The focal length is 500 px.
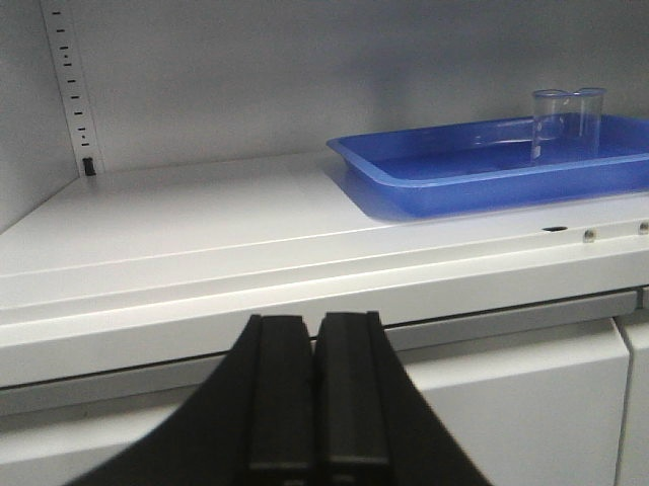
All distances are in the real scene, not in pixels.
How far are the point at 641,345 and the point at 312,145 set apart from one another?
48.1cm

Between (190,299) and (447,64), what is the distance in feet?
1.86

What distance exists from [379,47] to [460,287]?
0.49m

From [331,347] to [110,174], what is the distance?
62.8 cm

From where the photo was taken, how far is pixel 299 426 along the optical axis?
7.7 cm

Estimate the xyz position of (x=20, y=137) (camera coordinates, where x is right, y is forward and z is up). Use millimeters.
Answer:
(-292, 504, 84)

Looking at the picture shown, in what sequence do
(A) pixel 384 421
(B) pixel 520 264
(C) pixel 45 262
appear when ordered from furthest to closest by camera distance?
(C) pixel 45 262, (B) pixel 520 264, (A) pixel 384 421

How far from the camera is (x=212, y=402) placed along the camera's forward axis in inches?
3.12

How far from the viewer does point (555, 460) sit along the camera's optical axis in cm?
34.1

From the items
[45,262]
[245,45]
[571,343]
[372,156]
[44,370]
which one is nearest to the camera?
[44,370]

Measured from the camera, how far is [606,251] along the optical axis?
313 mm

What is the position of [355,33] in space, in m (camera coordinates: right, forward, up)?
(0.058, 0.684, 0.255)

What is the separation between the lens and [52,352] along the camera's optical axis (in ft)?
0.88

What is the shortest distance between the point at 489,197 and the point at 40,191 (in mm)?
451

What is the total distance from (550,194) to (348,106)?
37.6cm

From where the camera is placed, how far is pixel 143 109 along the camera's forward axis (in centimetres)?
66.5

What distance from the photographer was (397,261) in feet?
1.02

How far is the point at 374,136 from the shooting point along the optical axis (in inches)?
23.44

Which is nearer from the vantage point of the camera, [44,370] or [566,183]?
[44,370]

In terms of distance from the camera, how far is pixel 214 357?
0.929ft

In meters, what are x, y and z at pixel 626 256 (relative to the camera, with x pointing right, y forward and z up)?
(0.192, 0.310, -0.022)

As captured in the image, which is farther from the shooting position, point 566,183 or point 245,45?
point 245,45
